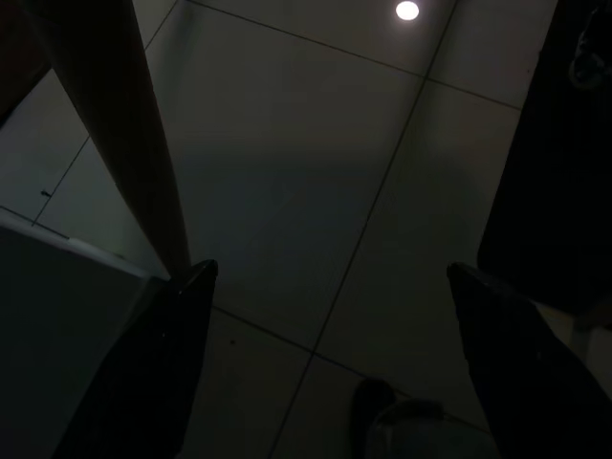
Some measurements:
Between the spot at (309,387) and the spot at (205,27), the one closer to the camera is the spot at (309,387).
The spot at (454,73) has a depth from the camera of eight hundred thirteen millimetres.
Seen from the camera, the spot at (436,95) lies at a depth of eight hundred millimetres.
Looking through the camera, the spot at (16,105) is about eight hundred forty-six millimetres away.
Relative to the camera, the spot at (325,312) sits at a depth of six hundred eighty-four millimetres.
